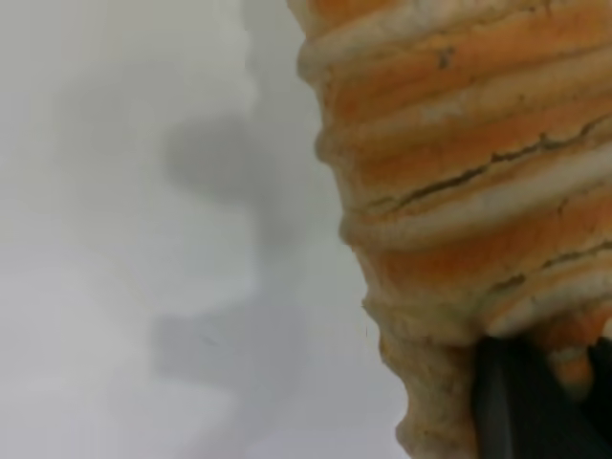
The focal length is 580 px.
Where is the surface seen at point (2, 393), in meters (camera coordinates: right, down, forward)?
(-0.126, 0.064, 0.241)

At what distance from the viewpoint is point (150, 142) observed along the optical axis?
0.23m

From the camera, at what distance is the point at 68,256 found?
235mm

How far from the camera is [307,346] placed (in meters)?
0.24

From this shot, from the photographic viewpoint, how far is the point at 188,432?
244mm

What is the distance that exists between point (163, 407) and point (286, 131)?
124 millimetres

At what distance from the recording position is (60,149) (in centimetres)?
23.0

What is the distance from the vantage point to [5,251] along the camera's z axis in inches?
9.21

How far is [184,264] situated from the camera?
0.24 meters

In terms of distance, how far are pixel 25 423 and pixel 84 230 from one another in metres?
0.08

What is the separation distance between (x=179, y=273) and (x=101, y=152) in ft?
0.18

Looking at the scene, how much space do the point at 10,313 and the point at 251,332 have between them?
9.6cm

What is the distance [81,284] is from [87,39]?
0.312ft

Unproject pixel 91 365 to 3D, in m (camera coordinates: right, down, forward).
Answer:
(-0.090, 0.053, 0.240)

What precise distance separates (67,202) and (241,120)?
0.08 metres

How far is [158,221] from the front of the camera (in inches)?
9.21

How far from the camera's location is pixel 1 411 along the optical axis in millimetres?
241

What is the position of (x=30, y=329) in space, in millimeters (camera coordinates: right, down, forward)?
(-113, 37, 238)
